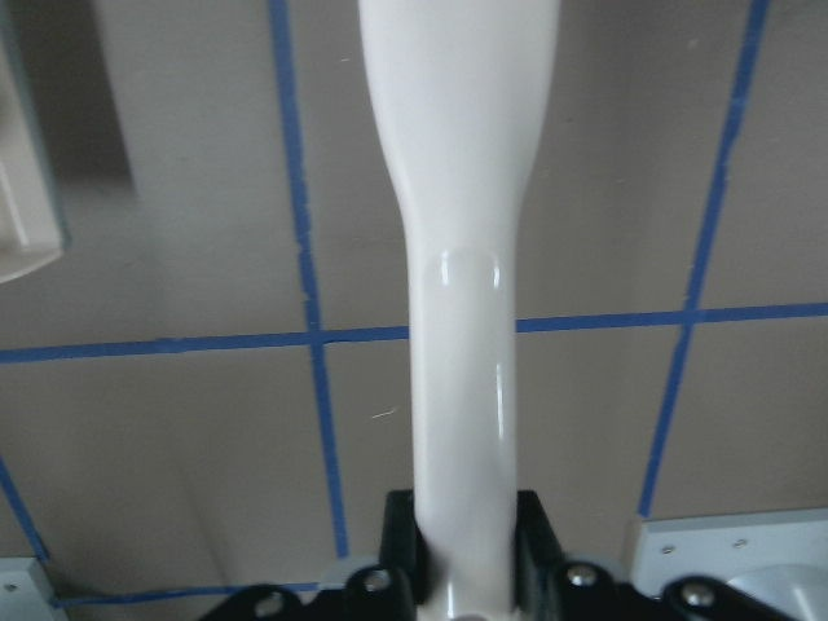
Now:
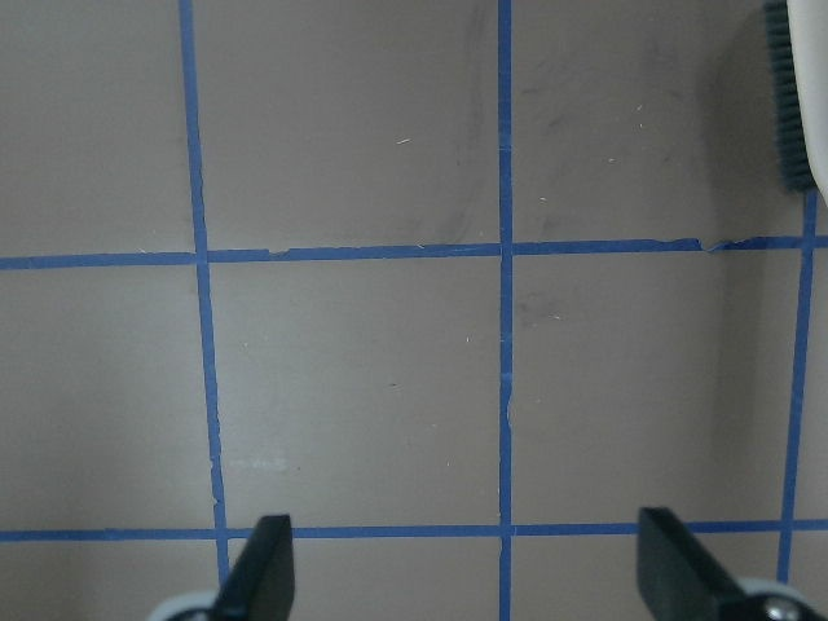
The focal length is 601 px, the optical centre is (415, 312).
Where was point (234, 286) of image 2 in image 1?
out of view
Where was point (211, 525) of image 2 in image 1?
[302, 328]
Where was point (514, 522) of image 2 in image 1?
[698, 306]
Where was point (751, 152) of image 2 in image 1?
out of view
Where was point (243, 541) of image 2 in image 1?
[344, 345]
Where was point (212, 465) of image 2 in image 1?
[300, 248]
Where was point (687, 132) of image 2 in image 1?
out of view
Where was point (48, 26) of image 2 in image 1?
out of view
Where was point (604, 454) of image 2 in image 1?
out of view
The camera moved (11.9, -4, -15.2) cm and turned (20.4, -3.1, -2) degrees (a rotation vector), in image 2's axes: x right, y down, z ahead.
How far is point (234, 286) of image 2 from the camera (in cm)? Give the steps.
Same point in image 1: out of view, so can't triangulate
Depth ≈ 48.3 cm
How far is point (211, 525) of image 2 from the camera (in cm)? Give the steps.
Same point in image 1: (302, 328)
Lens distortion: small
Without the rotation = (302, 328) rotated by (-20.4, 3.1, 2) degrees = (324, 549)
Shift in x = 324 - 211 = 113 px
Pixels from centre = 324 - 415 = -91 px
Depth = (focal length · move right - pixels from centre · move ahead) / shift = (601 · 11.9 - (-91) · (-15.2)) / 113 = (7151.9 - 1383.2) / 113 = 5768.7 / 113 = 51.1 cm
